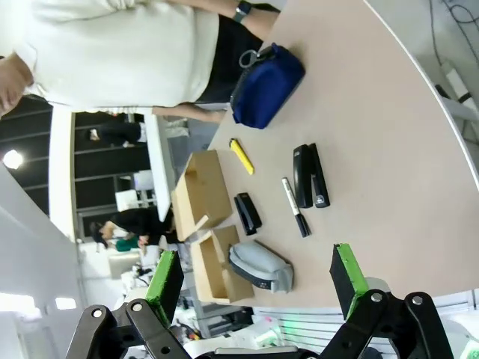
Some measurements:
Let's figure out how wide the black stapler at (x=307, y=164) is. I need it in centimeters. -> My estimate is 5.4 cm.
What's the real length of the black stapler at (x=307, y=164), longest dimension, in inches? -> 4.0 in or so.
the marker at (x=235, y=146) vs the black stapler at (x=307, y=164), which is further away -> The more distant is the marker.
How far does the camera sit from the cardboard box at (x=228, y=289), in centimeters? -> Somewhere near 79.9 cm.
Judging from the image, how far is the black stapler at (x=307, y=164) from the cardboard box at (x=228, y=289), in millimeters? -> They're about 502 mm apart.
